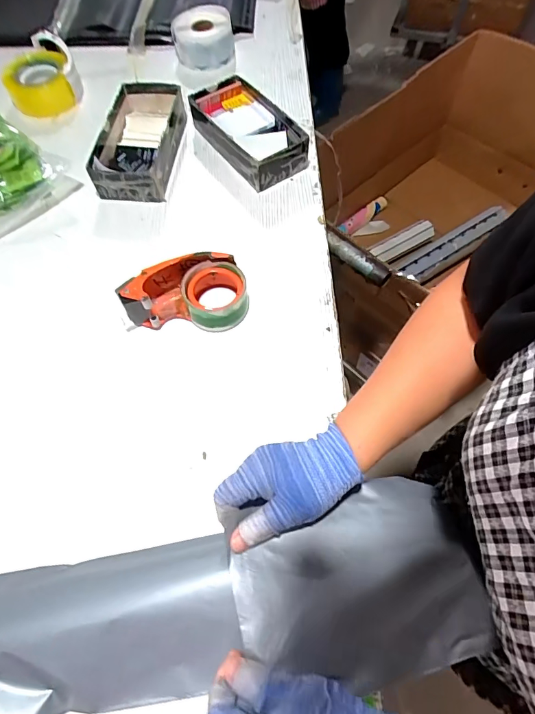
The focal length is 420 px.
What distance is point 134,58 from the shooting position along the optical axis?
2.661 ft

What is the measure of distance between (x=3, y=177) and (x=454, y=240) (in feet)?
3.787

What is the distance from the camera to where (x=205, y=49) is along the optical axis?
77.3cm

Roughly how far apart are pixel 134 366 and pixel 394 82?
2.368 m

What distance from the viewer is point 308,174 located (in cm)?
68.2

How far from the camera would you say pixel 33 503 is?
1.624 feet

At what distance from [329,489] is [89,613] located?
0.237 metres

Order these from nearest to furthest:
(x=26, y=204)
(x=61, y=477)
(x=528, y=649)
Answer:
(x=528, y=649) → (x=61, y=477) → (x=26, y=204)

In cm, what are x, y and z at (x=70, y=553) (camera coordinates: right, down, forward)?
(-22.2, 22.2, 47.1)

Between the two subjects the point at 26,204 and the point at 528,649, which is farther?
the point at 26,204

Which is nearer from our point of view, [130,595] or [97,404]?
[130,595]

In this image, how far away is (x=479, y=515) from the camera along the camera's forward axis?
0.270 meters

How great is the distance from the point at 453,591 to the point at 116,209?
2.163ft

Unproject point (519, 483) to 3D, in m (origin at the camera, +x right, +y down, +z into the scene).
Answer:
(0.140, 0.070, 0.232)

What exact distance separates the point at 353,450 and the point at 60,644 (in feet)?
0.976

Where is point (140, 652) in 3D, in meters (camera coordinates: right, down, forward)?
(-0.107, 0.249, 0.353)

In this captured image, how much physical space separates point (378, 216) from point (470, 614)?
1305mm

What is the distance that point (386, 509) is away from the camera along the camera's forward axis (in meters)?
0.384

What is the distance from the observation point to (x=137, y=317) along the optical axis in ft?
1.827

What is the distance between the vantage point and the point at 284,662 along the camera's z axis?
1.019 ft

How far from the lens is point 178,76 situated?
2.637 feet

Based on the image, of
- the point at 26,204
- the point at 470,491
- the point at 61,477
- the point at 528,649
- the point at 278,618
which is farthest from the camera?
the point at 26,204
